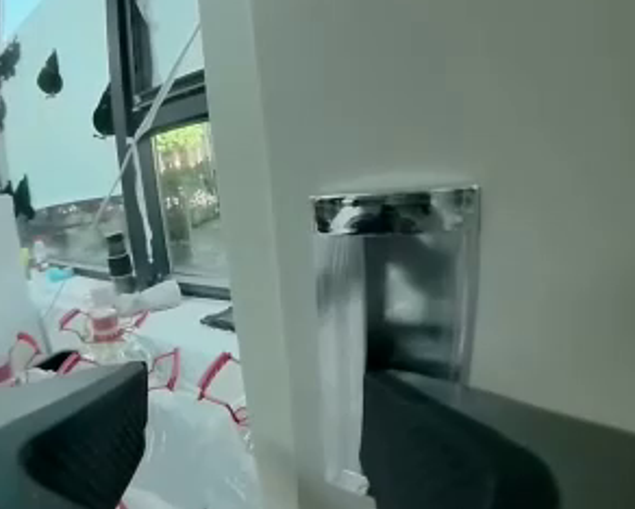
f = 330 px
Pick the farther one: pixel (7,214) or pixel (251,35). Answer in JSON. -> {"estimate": "pixel (7,214)"}
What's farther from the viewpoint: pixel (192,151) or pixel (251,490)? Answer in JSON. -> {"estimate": "pixel (192,151)"}
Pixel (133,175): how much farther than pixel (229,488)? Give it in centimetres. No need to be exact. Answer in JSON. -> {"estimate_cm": 64}
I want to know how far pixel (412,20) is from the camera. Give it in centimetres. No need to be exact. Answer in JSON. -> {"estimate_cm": 8}
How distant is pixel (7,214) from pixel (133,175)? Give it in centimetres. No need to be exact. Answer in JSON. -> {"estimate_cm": 57}
